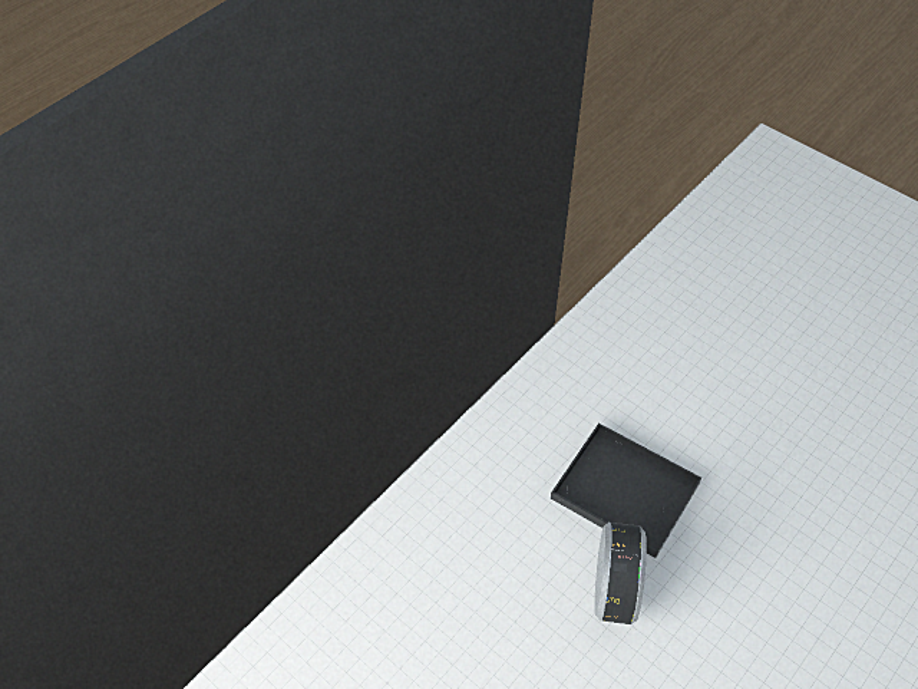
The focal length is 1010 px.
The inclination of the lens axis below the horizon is 53°.
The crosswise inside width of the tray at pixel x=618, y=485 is 9.0 cm.
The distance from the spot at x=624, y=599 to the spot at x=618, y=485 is 15.8 cm.
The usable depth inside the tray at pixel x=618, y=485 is 1.1 cm.
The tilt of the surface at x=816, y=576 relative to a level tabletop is 0°.
